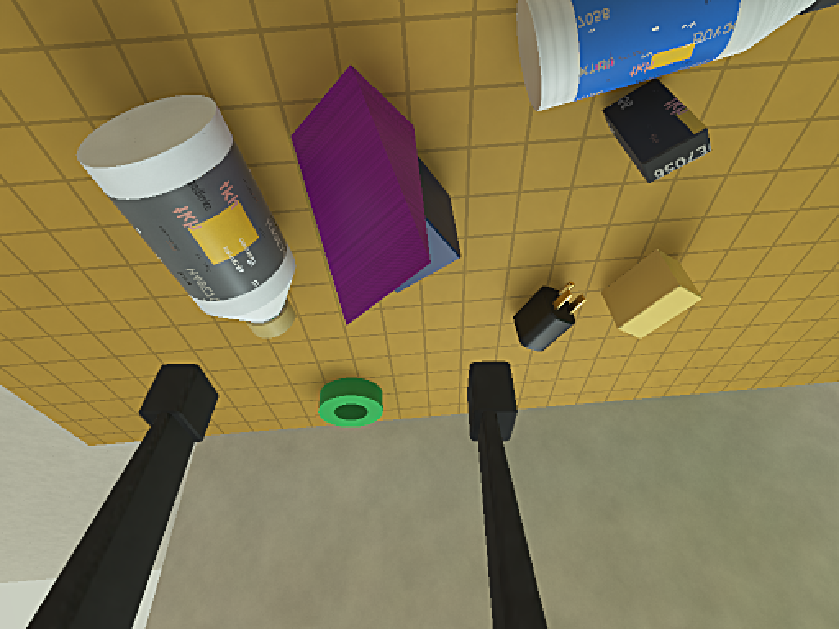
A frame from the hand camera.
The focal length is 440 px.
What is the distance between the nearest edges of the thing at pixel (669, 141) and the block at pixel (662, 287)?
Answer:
10.9 cm
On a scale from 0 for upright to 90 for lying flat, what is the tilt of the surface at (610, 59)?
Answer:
87°
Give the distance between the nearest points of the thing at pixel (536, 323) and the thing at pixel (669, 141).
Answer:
10.6 cm
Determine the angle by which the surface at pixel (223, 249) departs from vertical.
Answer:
62°
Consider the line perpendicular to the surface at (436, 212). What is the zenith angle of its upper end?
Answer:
90°
